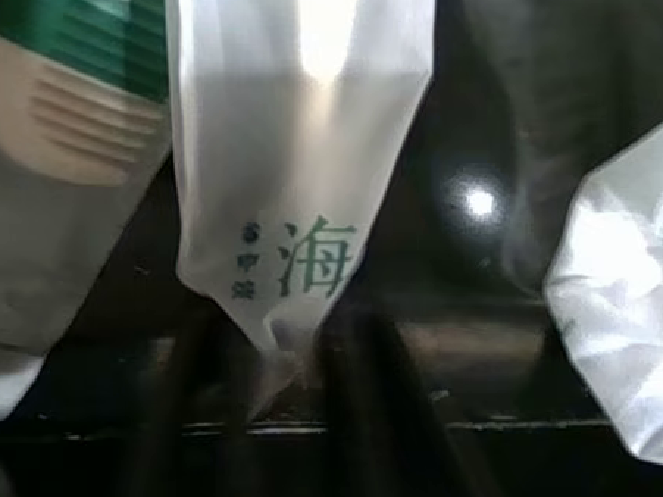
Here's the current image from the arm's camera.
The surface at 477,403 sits 7.5 in from the camera.
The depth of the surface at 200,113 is 4.4 in.
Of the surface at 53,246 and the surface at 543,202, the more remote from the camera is the surface at 543,202.
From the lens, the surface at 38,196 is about 5.0 in away.
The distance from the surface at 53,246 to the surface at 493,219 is 3.0 in.
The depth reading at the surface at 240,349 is 4.9 in.
